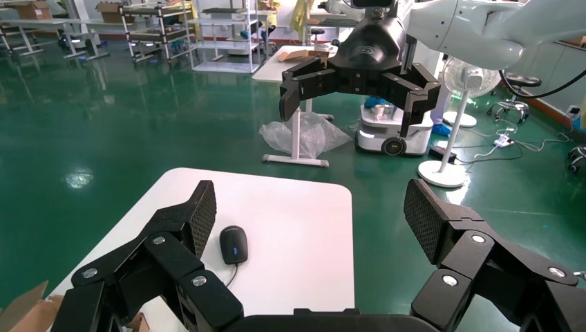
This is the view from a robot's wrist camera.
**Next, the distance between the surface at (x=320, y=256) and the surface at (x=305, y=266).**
0.046 metres

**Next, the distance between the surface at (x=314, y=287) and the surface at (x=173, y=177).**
0.561 metres

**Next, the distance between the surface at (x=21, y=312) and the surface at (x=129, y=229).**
0.254 metres

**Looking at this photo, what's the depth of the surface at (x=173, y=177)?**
0.925 metres

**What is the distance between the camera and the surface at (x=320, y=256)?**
0.680 metres

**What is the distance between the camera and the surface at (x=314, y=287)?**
0.610 metres

